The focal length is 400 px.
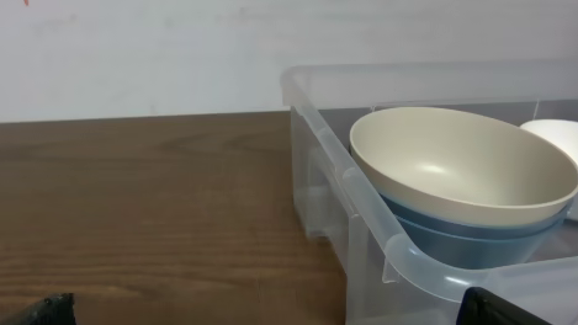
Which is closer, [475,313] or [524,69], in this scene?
[475,313]

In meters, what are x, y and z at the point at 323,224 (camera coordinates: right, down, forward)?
(0.032, 0.059, 0.380)

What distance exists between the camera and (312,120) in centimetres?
29.1

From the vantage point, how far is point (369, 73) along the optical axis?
39.3 centimetres

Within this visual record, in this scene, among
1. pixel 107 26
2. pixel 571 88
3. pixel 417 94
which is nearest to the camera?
pixel 417 94

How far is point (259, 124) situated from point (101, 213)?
26.9cm

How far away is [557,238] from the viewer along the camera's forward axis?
1.295 ft

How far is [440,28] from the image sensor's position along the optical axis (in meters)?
0.63

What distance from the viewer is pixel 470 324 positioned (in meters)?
0.09

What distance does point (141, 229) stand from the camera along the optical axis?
372 millimetres

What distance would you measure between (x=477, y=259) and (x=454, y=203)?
4.7 centimetres

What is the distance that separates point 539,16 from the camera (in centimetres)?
65.1

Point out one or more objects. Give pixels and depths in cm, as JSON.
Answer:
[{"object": "blue bowl", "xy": [466, 234], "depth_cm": 27.0}]

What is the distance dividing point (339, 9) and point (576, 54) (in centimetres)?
42.4

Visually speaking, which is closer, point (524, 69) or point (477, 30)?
point (524, 69)

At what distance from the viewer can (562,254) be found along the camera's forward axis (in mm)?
379

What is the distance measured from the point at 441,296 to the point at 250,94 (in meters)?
0.50

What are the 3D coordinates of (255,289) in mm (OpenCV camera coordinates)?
(-27, 103, 319)
